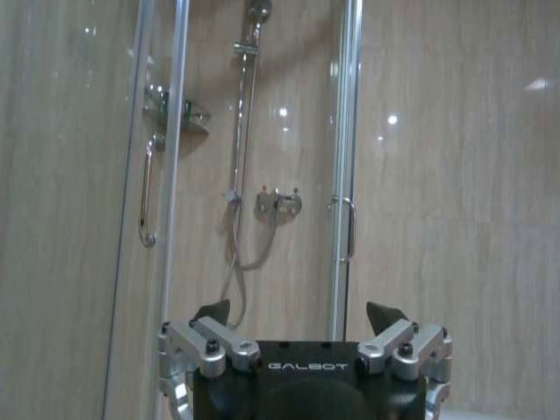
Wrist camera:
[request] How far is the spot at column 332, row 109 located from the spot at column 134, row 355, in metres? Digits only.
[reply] 1.14
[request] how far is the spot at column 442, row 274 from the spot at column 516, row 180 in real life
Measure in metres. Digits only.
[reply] 0.45
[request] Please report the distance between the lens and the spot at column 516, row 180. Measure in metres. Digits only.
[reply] 1.25
